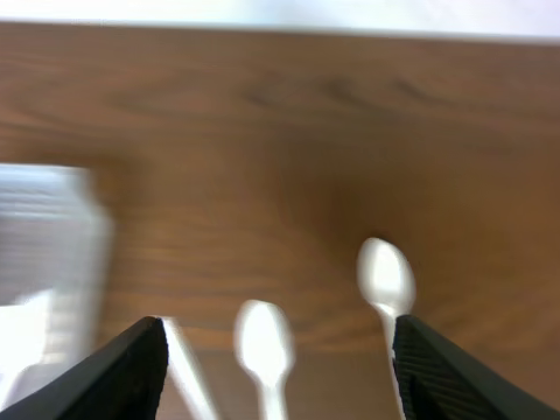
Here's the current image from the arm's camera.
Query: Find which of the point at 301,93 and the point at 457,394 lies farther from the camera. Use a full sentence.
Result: Out of the point at 301,93 and the point at 457,394, the one further from the camera is the point at 301,93.
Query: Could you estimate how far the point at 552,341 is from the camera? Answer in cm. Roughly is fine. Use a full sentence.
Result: From the lens, the point at 552,341 is about 33 centimeters away.
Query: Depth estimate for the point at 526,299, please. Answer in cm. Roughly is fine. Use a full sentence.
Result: The point at 526,299 lies at roughly 34 centimeters from the camera.
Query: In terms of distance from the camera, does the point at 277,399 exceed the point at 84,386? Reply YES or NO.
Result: YES
